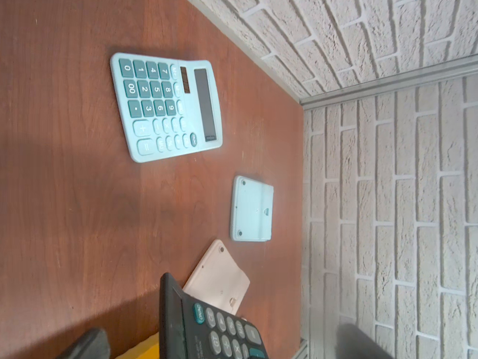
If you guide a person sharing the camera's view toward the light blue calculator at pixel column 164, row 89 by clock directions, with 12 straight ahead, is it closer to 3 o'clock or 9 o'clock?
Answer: 9 o'clock
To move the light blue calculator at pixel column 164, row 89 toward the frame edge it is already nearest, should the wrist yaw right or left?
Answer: Right
